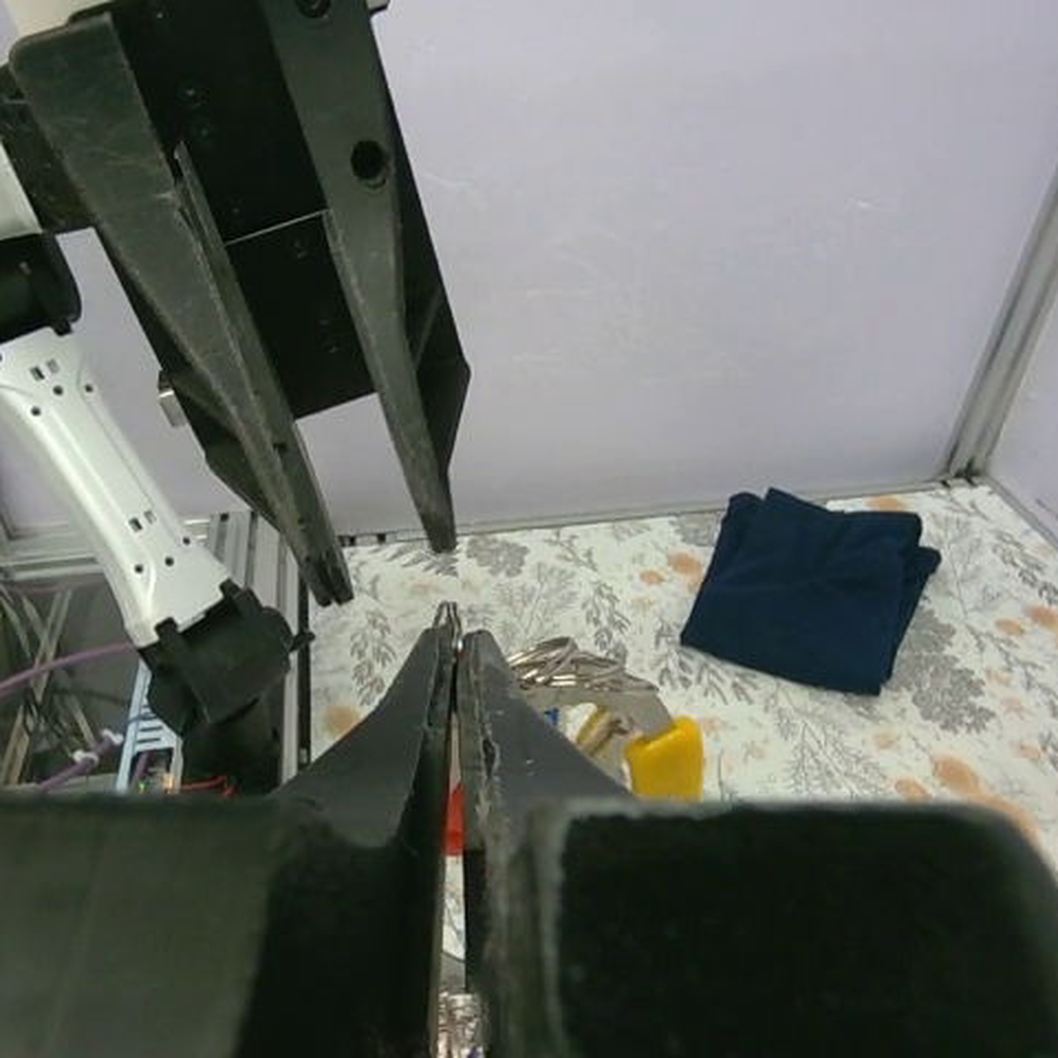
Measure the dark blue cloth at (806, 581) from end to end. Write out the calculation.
Actual span ≈ 17.2 cm
Edges: (714, 549), (909, 618)
Span in the image = √((909 - 714)² + (618 - 549)²) = 207 px
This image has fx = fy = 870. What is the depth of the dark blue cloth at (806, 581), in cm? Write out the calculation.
Distance = focal length × actual span / span in the image = 870 × 17.2 / 207 = 72.3 cm
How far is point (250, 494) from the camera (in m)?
0.21
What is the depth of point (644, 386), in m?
0.85
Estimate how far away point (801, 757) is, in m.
0.63
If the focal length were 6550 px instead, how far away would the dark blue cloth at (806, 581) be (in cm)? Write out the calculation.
Distance = focal length × actual span / span in the image = 6550 × 17.2 / 207 = 544.3 cm
